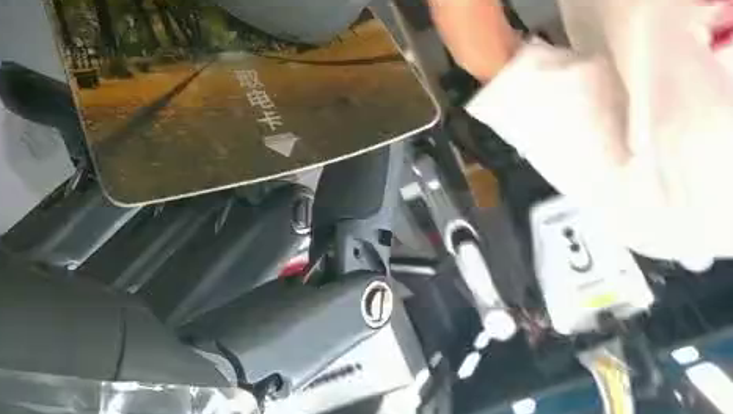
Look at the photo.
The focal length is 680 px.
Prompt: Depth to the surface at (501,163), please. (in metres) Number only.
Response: 2.47

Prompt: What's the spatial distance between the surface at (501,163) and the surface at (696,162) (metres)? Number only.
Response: 1.77

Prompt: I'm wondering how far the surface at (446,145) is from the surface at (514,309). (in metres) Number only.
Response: 0.63

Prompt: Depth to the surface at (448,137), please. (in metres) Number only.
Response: 2.44

